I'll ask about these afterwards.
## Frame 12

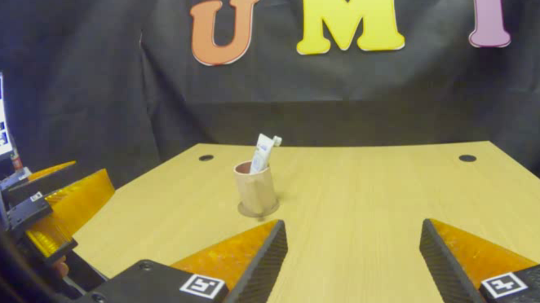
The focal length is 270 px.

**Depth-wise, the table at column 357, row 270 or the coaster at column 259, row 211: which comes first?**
table

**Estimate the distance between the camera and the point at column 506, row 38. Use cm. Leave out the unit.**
45.8

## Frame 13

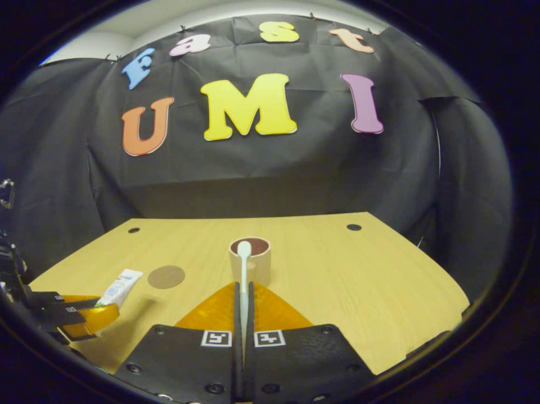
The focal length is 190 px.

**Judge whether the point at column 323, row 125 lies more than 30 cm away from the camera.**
Yes

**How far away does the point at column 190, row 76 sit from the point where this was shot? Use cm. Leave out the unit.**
56.3

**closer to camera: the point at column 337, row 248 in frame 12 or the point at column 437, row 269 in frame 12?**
point at column 437, row 269 in frame 12

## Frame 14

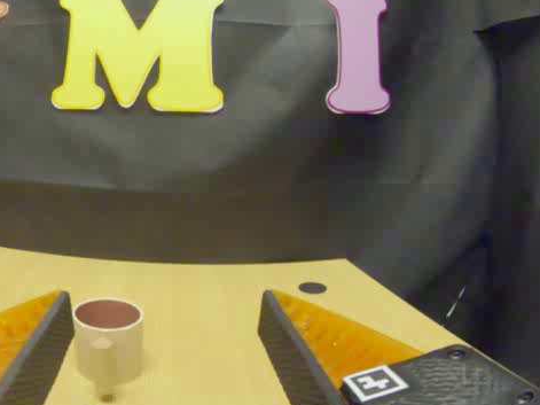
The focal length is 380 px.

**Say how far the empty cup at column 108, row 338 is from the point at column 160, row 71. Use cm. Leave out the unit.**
56.9

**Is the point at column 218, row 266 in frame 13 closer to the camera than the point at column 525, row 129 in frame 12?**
Yes

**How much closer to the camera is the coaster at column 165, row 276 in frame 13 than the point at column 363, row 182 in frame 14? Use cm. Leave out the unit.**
43.7

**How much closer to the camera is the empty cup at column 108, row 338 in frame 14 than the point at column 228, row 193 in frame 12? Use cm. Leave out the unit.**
33.9

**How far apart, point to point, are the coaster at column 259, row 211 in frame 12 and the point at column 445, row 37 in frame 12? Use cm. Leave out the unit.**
74.3

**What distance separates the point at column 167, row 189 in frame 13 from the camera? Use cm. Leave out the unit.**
66.8

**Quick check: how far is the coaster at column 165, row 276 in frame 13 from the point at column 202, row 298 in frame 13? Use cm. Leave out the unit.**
12.8

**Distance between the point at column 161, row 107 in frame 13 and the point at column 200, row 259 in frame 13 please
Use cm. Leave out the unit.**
75.4

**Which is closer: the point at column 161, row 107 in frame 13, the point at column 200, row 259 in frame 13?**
point at column 200, row 259 in frame 13

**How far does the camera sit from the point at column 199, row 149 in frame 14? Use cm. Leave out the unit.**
69.5

